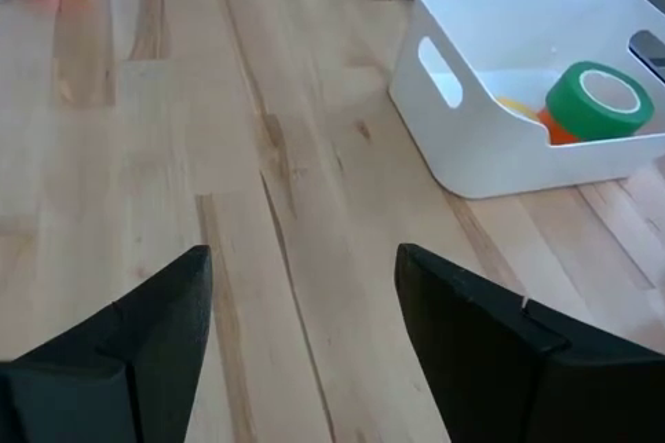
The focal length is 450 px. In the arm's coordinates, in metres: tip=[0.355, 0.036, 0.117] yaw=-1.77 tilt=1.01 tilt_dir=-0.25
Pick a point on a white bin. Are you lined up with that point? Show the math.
White bin: pixel (512, 29)
Going straight down, the gripper lands at: (270, 400)
Offset right in the image: about 0.190 m
Offset up in the image: about 0.273 m
Image right, in the arm's axes = (cos(yaw), sin(yaw)) = (cos(-1.77), sin(-1.77)) = (-0.198, -0.980)
Image up, in the arm's axes = (-sin(yaw), cos(yaw)) = (0.980, -0.198)
Move = offset right * image right + offset up * image up = 0.190 * (-0.198, -0.980) + 0.273 * (0.980, -0.198) = (0.230, -0.240) m
Goal = tip + move = (0.355, 0.036) + (0.230, -0.240) = (0.585, -0.204) m
Length of the move = sqrt(0.230^2 + (-0.240)^2) = 0.332 m
Lined up (within 0.02 m)? 0.332 >= 0.02, so no
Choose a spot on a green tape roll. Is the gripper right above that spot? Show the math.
Green tape roll: pixel (598, 101)
Going straight down, the gripper lands at: (270, 400)
Offset right in the image: about 0.220 m
Offset up in the image: about 0.185 m
Image right, in the arm's axes = (cos(yaw), sin(yaw)) = (cos(-1.77), sin(-1.77)) = (-0.198, -0.980)
Image up, in the arm's axes = (-sin(yaw), cos(yaw)) = (0.980, -0.198)
Move = offset right * image right + offset up * image up = 0.220 * (-0.198, -0.980) + 0.185 * (0.980, -0.198) = (0.138, -0.252) m
Goal = tip + move = (0.355, 0.036) + (0.138, -0.252) = (0.493, -0.216) m
Length of the move = sqrt(0.138^2 + (-0.252)^2) = 0.287 m
Lined up (within 0.02 m)? 0.287 >= 0.02, so no
